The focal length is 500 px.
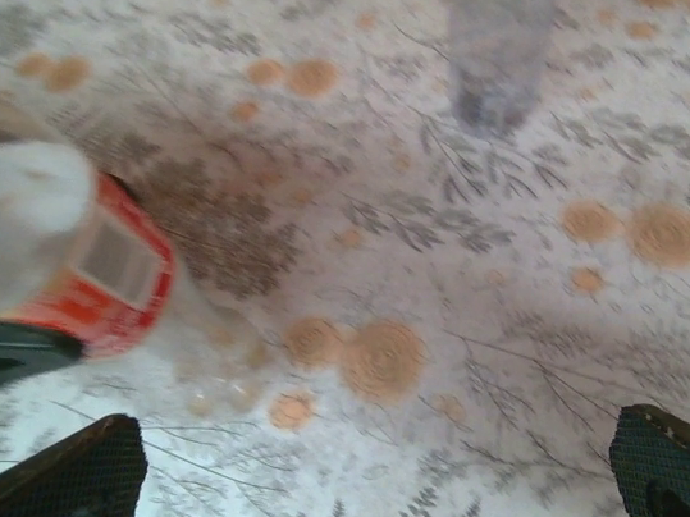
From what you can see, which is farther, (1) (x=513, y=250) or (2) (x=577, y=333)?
(1) (x=513, y=250)

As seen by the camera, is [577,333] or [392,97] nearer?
[577,333]

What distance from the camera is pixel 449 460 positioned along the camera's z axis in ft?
0.784

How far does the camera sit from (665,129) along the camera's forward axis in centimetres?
29.9

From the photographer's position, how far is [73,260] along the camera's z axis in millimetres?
133

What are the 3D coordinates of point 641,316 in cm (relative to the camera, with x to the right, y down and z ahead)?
(15.6, 3.0, 25.2)

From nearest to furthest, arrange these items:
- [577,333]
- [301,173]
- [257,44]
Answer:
[577,333] → [301,173] → [257,44]

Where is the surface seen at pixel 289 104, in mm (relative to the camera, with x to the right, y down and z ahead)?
(-39, -112, 365)

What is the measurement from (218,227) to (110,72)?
0.639ft

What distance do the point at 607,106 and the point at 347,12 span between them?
0.696 ft

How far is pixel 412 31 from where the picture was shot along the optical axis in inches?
14.83

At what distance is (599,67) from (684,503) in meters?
0.327

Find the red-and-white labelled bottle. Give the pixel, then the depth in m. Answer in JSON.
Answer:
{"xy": [112, 269], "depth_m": 0.145}

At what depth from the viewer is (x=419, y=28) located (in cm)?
37.7

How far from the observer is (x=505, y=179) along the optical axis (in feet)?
0.996

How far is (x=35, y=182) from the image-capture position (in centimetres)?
14.2

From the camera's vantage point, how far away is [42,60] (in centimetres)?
44.2

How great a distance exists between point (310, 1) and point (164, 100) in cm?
14.4
